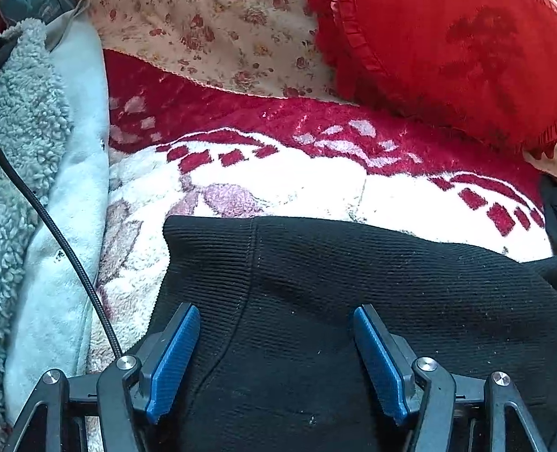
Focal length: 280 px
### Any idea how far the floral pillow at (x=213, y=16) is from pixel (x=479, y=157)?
413 millimetres or so.

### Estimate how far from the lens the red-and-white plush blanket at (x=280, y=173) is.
200 millimetres, roughly.

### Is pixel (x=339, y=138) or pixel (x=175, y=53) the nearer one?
Pixel (x=339, y=138) sits closer.

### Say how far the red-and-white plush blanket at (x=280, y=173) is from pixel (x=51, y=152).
Close to 193 millimetres.

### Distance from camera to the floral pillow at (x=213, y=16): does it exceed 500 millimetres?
No

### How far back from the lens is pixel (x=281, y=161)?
Somewhere near 210 millimetres.

